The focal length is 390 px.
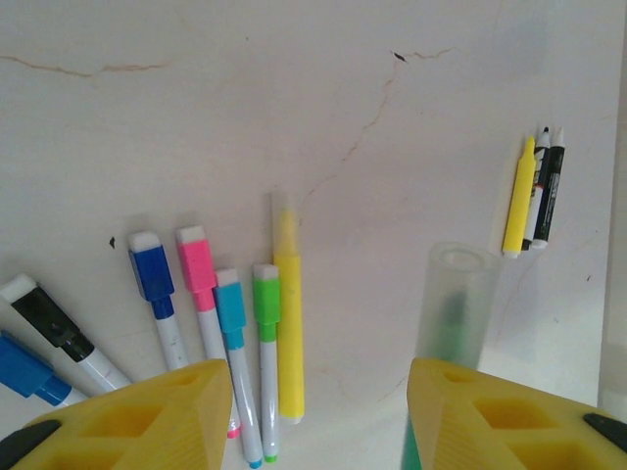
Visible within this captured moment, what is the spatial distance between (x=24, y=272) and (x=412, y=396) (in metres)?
0.151

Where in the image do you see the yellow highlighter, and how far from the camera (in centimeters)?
(288, 323), 21.5 centimeters

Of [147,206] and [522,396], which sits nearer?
[522,396]

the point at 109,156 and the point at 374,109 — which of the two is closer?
the point at 109,156

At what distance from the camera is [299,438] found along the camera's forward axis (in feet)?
0.779

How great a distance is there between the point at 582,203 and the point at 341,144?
1.342 feet

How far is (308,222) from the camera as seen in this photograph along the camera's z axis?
0.231 metres

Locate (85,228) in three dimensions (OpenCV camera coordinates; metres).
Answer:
(-0.097, -0.002, 0.162)

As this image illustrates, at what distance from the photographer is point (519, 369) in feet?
1.358

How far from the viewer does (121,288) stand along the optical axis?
172 mm

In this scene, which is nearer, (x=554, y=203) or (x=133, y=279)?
(x=133, y=279)

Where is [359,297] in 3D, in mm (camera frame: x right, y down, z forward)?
(30, 42, 261)

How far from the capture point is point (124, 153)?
0.169m

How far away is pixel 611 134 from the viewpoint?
1.758 feet

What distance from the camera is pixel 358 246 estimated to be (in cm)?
25.7

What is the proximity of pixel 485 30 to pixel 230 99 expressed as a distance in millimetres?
258

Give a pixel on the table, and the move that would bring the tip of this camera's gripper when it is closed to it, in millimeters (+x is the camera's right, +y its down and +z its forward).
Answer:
[294,98], offset (-13, -113, 127)

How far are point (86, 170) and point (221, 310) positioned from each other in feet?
0.288

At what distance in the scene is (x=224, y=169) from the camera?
198 mm
